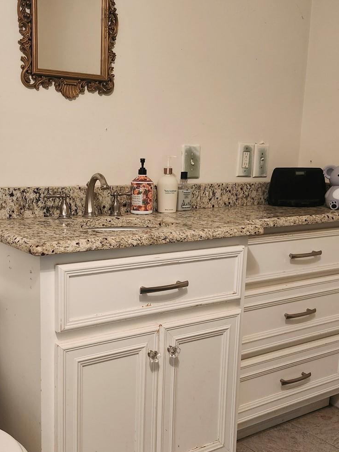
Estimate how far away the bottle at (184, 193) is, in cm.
191.9
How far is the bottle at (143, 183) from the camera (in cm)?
178.2
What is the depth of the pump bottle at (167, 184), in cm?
183.4
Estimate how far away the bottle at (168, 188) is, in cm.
183.4
